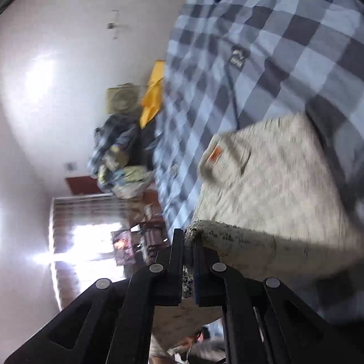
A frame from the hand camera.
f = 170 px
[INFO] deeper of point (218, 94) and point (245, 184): point (218, 94)
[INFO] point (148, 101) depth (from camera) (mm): 903
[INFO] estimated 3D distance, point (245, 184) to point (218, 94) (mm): 245
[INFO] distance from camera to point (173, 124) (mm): 737
